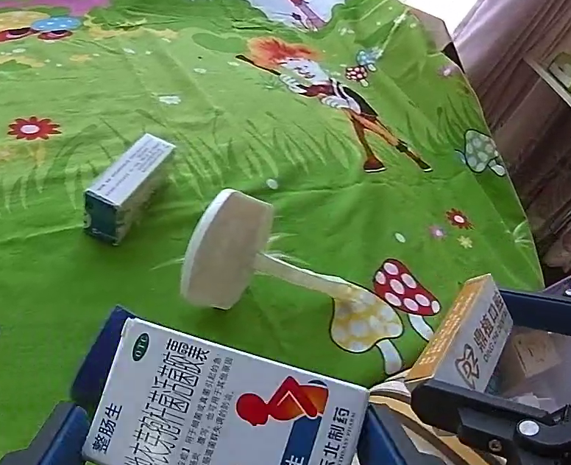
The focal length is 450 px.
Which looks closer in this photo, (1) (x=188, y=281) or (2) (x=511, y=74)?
(1) (x=188, y=281)

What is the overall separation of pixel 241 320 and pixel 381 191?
0.21 m

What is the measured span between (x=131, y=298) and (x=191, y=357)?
0.495 feet

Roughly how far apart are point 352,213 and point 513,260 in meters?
0.21

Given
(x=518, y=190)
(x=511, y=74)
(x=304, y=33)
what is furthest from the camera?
(x=518, y=190)

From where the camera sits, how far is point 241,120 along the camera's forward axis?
0.41 metres

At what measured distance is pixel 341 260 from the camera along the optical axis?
336 mm

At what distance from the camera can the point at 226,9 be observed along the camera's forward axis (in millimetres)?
579

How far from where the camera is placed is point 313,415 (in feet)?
0.35

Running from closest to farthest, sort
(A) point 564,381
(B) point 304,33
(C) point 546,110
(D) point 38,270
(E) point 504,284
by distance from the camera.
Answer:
(D) point 38,270
(E) point 504,284
(A) point 564,381
(B) point 304,33
(C) point 546,110

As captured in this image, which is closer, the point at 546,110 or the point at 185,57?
the point at 185,57

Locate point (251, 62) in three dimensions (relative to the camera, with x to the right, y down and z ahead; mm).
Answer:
(-35, -198, 502)

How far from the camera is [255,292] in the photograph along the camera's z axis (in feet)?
0.94

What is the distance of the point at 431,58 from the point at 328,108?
180 millimetres

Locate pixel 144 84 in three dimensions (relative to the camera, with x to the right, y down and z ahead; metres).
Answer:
(-0.125, -0.139, 0.390)

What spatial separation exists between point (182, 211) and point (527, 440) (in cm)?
25.0

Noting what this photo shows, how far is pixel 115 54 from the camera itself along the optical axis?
41.0 cm

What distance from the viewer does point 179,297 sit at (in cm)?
25.9

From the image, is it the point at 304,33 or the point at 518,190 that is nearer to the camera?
the point at 304,33

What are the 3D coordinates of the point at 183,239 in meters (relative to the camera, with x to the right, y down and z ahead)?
(-0.066, 0.004, 0.288)

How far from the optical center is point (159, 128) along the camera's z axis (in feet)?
1.16

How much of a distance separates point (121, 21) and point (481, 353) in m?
0.49

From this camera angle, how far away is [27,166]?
0.908ft
